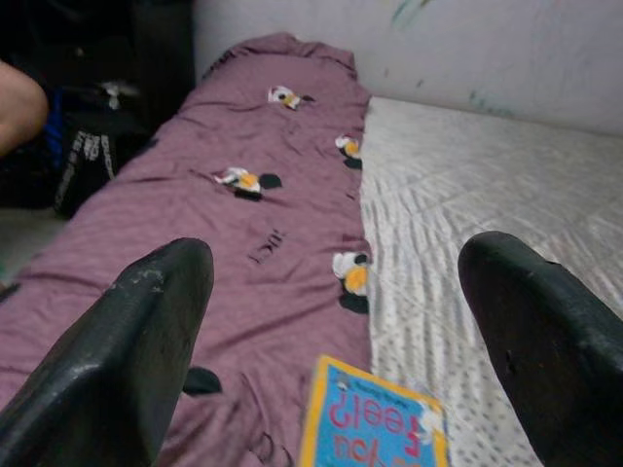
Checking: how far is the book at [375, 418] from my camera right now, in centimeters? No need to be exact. about 41 cm
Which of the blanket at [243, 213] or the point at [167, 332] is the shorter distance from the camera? the point at [167, 332]
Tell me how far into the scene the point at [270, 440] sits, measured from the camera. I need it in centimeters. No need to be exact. about 36 cm
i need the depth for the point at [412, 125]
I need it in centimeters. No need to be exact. about 116 cm
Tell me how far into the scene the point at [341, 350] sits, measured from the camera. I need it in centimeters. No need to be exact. about 47 cm
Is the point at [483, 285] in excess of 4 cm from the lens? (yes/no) yes
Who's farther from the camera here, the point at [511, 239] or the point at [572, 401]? the point at [511, 239]
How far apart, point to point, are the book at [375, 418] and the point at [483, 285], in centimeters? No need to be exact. about 36 cm
